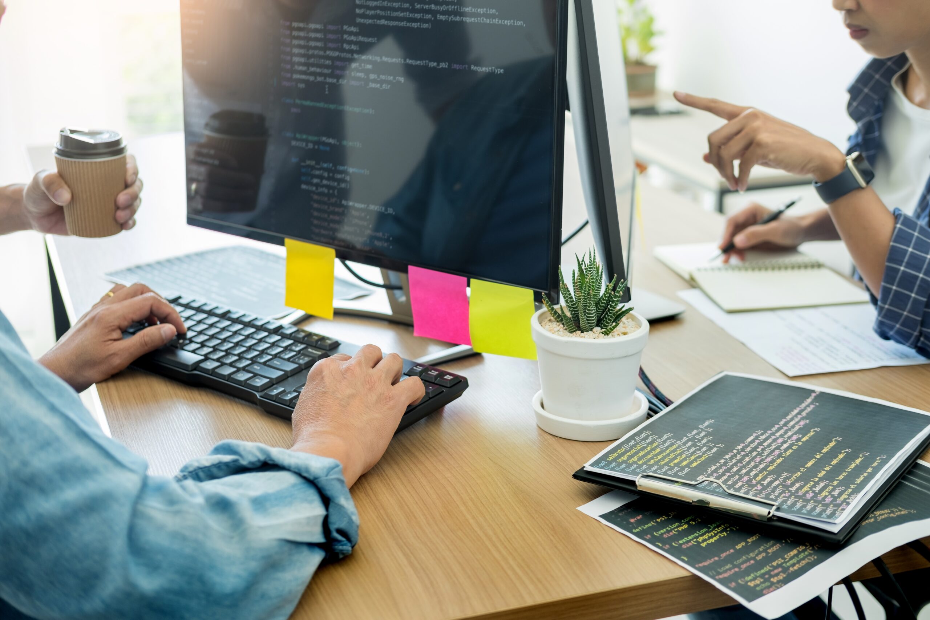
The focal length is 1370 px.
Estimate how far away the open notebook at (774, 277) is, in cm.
166.0
